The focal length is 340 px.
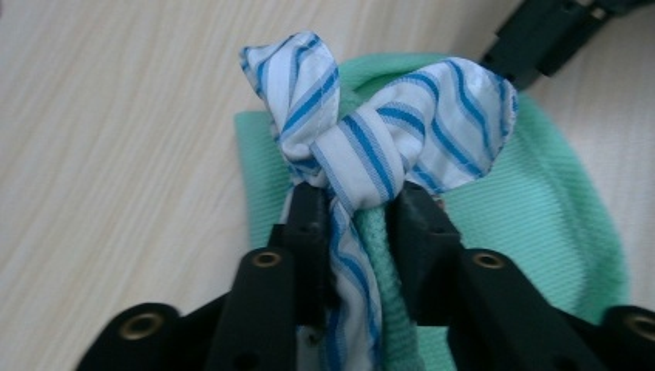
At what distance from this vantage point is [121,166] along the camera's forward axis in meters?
0.195

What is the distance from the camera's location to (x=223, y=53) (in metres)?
0.206

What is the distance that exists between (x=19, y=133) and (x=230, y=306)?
24.8cm

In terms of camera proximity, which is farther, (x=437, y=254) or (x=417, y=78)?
(x=417, y=78)

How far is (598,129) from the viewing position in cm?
15.6

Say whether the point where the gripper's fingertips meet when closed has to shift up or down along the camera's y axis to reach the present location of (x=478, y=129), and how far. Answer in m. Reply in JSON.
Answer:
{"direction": "up", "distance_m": 0.025}

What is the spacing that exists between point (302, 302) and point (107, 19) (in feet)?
0.840

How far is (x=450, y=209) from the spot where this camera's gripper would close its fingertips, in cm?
6.0

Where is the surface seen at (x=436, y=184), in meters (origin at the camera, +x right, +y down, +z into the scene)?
(0.036, 0.000, 0.112)

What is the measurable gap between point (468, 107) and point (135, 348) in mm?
102

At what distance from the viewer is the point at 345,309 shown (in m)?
0.086

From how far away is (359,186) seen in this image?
9.2 cm

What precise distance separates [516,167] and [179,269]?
0.172 m

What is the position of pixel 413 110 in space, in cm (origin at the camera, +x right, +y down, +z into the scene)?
(2.5, -2.2, 9.9)

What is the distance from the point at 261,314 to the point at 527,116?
15.8 centimetres

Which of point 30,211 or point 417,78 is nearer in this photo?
point 417,78

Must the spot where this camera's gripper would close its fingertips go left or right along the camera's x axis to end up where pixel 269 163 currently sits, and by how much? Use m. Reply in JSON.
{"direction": "left", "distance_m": 0.040}

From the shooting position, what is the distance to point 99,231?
185 millimetres

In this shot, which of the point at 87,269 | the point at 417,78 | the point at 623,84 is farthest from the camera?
the point at 87,269

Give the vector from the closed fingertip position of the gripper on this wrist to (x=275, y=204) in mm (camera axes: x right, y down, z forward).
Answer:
(-35, 2, 52)

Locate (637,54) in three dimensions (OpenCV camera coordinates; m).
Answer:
(0.150, -0.063, 0.162)

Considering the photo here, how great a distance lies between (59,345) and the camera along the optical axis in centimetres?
17.1

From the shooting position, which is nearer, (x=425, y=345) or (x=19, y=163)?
(x=425, y=345)

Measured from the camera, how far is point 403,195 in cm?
9.3

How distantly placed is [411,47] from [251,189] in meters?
0.117

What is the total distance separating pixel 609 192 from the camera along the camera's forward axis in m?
0.148

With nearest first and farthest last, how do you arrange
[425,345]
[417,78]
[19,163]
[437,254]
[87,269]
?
1. [437,254]
2. [417,78]
3. [425,345]
4. [87,269]
5. [19,163]
